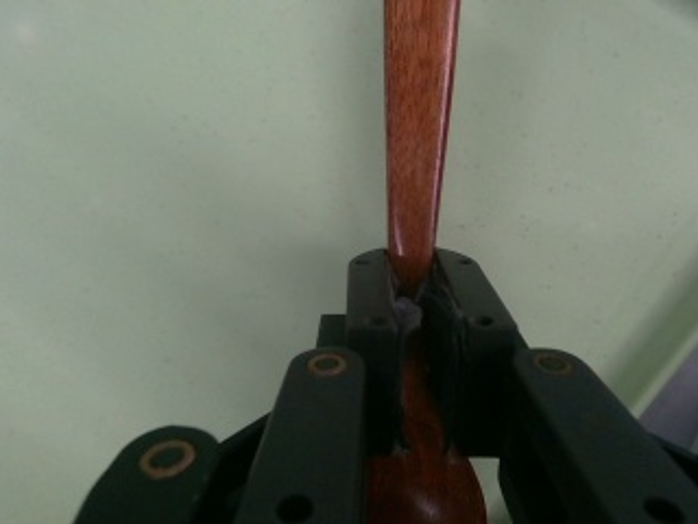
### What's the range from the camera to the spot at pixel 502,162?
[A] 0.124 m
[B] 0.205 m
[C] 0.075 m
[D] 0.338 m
[A]

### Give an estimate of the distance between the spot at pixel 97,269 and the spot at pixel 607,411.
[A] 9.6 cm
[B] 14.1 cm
[B]

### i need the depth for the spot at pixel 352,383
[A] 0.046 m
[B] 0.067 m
[B]

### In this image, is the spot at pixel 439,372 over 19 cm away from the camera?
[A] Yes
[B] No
[B]

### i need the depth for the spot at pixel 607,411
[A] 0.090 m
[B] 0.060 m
[B]

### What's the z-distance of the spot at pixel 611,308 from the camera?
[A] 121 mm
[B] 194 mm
[A]

